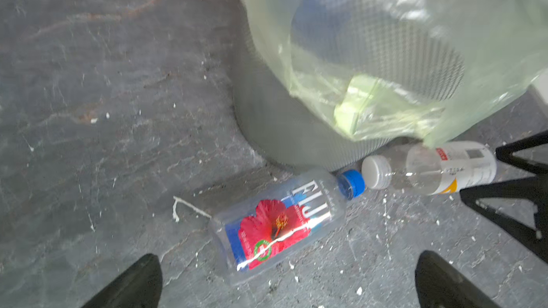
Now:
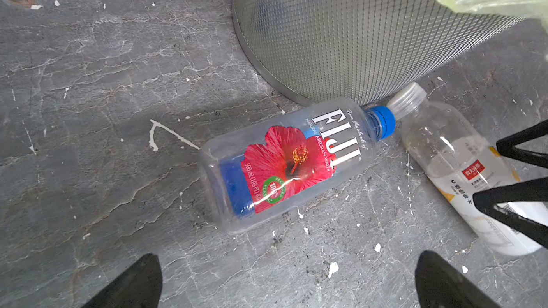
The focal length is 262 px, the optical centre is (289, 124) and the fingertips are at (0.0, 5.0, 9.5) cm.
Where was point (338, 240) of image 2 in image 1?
[324, 286]
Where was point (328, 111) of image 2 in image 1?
[304, 183]
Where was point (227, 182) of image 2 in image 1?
[229, 244]
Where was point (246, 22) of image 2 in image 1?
[243, 113]
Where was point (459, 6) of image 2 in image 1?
[356, 136]
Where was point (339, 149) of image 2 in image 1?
[313, 213]
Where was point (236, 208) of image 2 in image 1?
[236, 265]
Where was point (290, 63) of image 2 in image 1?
[276, 143]
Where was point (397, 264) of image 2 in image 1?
[377, 305]
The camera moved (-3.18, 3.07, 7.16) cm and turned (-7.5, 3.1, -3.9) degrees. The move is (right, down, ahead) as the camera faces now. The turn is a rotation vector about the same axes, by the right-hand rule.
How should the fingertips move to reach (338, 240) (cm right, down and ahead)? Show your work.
Same point in image 1: (324, 286)
Lens distortion: small
With the camera's turn undone = (324, 286) rotated by (7.5, -3.1, 3.9) degrees = (299, 243)
Parallax in x = 299 - 338 = -39 px
Pixels from centre = 299 - 289 = 10 px
Depth = (focal length * move right - pixels from centre * move ahead) / parallax = (262 * (-3.18) - 10 * 7.16) / (-39) = (-833.16 - 71.6) / (-39) = -904.76 / (-39) = 23.2 cm
Right of the camera ~ 4.4 cm
Down from the camera ~ 9.6 cm
From the fingertips = (right, down, depth) - fingertips = (4.4, 9.6, 23.2) - (0.0, 5.0, 9.5) = (4.4, 4.6, 13.7) cm
Is that point where the fingertips would close? no
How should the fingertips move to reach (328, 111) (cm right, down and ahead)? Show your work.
Same point in image 1: (304, 183)
Lens distortion: small
With the camera's turn undone = (304, 183) rotated by (7.5, -3.1, 3.9) degrees = (287, 148)
Parallax in x = 287 - 328 = -41 px
Pixels from centre = 287 - 289 = -2 px
Depth = (focal length * move right - pixels from centre * move ahead) / parallax = (262 * (-3.18) - (-2) * 7.16) / (-41) = (-833.16 - (-14.32)) / (-41) = -818.84 / (-41) = 20.0 cm
Right of the camera = (x - centre x) * depth / focal length = (328 - 289) * 20.0 / 262 = 3.0 cm
Down from the camera = (y - centre y) * depth / focal length = (111 - 124) * 20.0 / 262 = -1.0 cm
From the fingertips = (right, down, depth) - fingertips = (3.0, -1.0, 20.0) - (0.0, 5.0, 9.5) = (3.0, -6.0, 10.5) cm
Is that point where the fingertips would close? no
